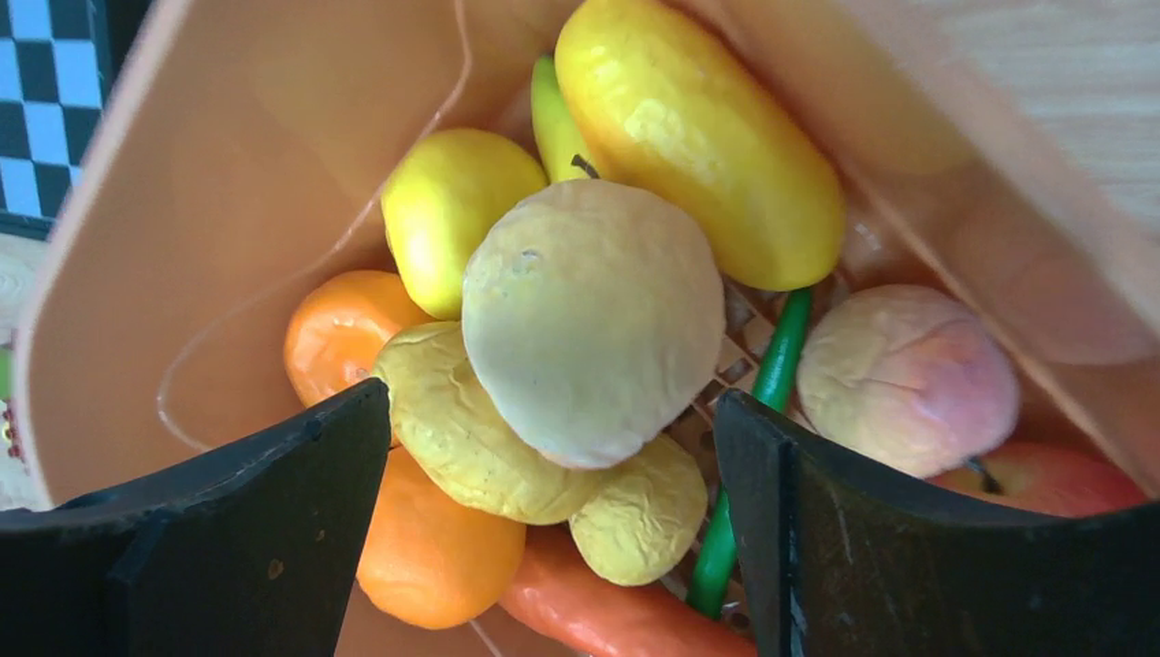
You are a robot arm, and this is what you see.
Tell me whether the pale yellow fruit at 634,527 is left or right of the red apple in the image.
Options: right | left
left
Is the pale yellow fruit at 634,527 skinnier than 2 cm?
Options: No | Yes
No
